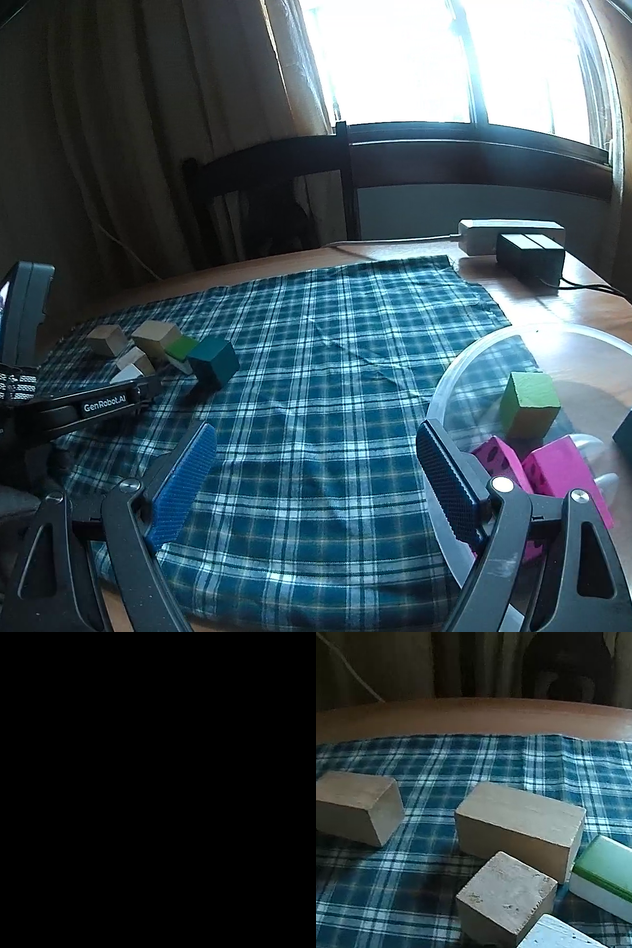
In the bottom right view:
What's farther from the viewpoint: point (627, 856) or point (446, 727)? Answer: point (446, 727)
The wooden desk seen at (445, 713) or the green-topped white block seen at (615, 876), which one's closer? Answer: green-topped white block
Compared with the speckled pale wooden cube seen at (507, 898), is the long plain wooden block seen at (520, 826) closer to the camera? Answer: No
